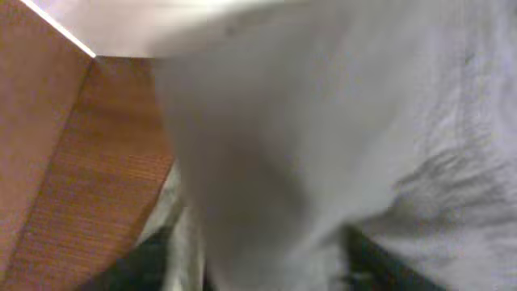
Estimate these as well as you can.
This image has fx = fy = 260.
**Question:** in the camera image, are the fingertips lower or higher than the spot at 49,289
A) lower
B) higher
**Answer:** B) higher

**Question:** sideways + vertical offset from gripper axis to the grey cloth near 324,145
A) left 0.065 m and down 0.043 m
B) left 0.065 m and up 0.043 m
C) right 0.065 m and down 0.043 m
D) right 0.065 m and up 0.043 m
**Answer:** C) right 0.065 m and down 0.043 m

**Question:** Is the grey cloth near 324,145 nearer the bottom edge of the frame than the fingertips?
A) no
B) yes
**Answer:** A) no

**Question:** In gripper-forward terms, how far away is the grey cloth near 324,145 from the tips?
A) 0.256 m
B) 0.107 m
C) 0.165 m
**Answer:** C) 0.165 m

